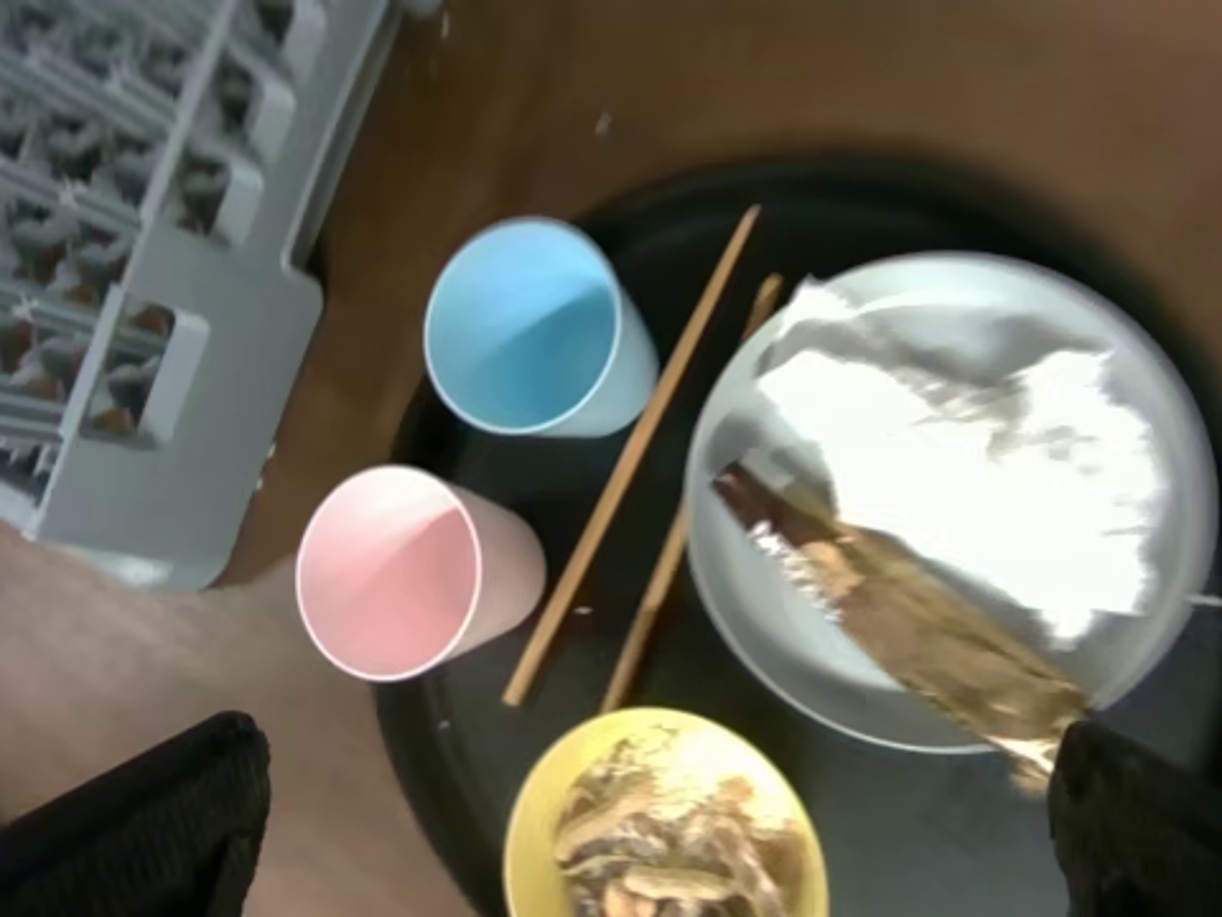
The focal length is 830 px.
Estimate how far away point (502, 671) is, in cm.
37.3
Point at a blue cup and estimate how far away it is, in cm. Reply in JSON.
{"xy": [540, 352], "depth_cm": 35.1}
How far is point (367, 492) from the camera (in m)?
0.307
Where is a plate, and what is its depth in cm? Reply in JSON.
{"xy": [986, 309], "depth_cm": 32.1}
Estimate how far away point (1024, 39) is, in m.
0.348
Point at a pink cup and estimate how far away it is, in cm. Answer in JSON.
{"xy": [421, 559], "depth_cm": 34.1}
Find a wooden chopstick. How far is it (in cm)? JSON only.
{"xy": [642, 434], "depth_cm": 36.1}
